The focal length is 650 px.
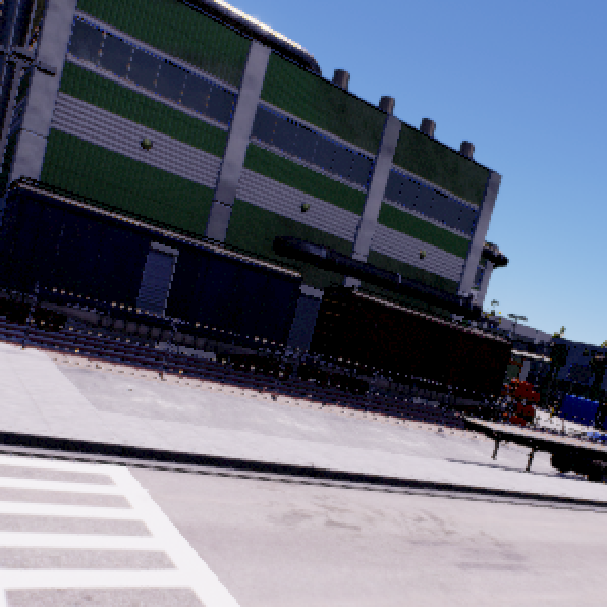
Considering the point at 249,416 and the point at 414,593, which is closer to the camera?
the point at 414,593

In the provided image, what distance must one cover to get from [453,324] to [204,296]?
43.9 feet

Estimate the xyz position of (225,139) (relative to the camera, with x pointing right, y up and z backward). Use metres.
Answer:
(-3.36, 7.38, -33.06)

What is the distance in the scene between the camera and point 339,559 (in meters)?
9.29

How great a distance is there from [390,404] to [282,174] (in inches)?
501

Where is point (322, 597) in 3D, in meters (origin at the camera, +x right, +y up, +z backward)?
(0.24, -3.69, -7.75)

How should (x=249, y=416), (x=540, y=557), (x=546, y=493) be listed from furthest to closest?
(x=249, y=416)
(x=546, y=493)
(x=540, y=557)

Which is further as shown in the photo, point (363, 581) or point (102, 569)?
point (363, 581)

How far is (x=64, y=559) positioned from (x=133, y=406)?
1145cm

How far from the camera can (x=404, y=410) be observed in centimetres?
3096

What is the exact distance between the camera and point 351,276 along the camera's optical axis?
116ft

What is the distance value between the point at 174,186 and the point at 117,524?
979 inches

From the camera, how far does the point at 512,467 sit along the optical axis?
24.9 metres

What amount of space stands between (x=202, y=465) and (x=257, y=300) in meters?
16.3

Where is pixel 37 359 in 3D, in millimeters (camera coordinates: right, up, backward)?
(-7409, -1765, -19929)

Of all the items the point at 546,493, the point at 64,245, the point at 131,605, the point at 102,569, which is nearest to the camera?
the point at 131,605

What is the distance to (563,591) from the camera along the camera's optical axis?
9.95 m

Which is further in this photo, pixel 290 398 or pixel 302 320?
pixel 302 320

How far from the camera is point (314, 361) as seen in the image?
30815mm

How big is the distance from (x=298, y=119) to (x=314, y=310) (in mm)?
9582

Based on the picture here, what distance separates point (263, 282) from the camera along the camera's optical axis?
28890 millimetres

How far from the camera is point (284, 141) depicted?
34511mm

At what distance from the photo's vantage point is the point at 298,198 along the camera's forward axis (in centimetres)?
3497
